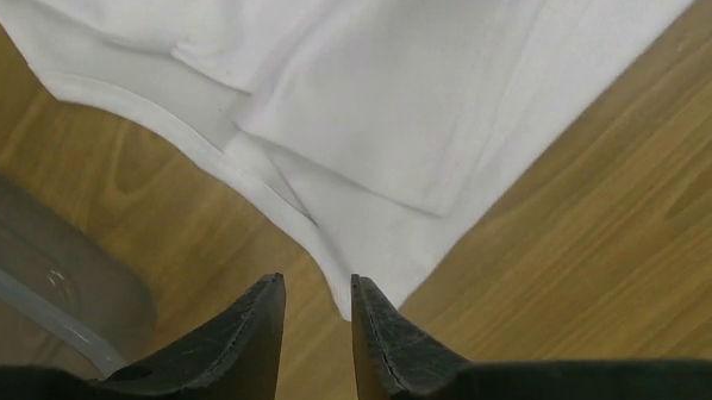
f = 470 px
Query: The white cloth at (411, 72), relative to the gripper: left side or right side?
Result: My answer: right.
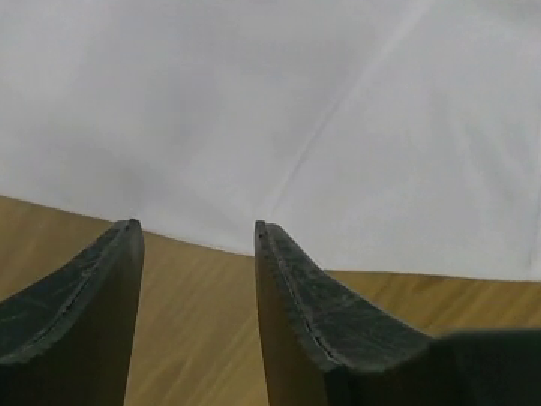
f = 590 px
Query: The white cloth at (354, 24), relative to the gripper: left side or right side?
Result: My answer: right.
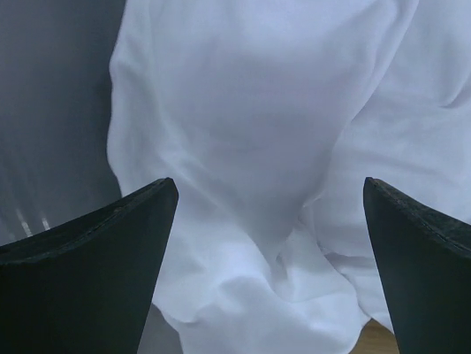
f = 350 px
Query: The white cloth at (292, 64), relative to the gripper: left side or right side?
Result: My answer: right.
